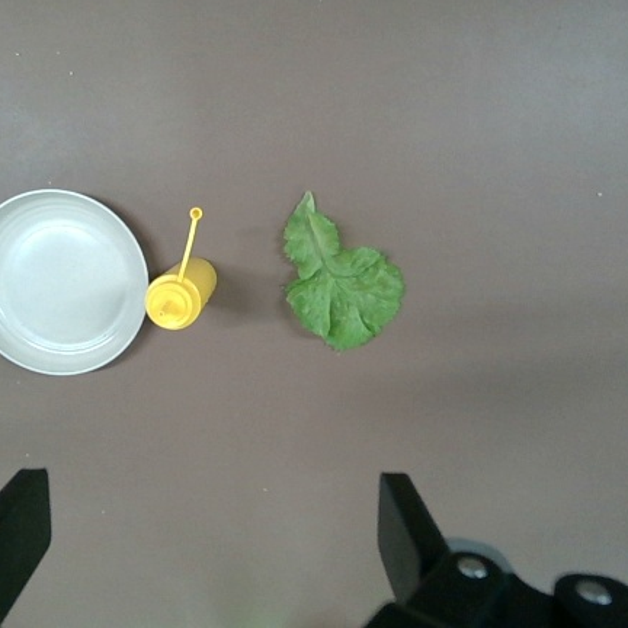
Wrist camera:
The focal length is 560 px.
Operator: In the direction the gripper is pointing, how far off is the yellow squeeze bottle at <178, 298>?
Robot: 0.299 m
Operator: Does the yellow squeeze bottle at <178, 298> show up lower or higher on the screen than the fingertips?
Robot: higher
